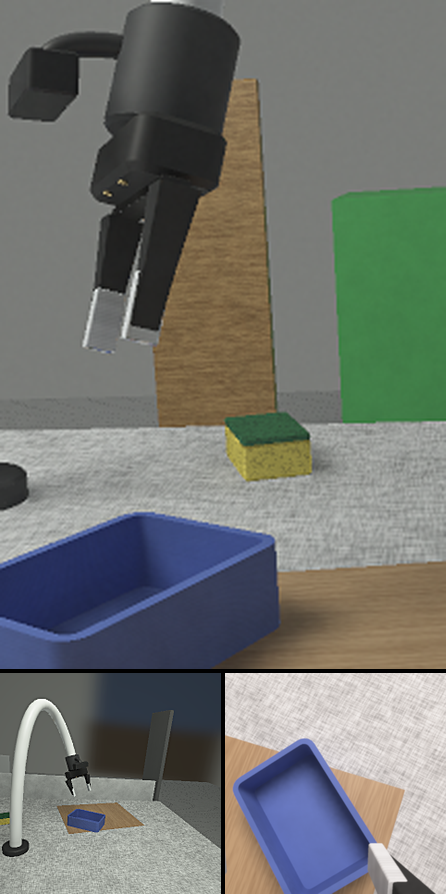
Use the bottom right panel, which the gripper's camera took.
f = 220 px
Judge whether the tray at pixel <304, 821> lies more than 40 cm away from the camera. No
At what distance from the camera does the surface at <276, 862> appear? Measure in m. 0.239
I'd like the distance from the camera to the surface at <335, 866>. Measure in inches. 10.7
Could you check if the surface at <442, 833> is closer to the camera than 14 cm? No
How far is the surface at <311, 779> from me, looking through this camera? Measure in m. 0.292
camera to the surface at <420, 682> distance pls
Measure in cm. 30.4
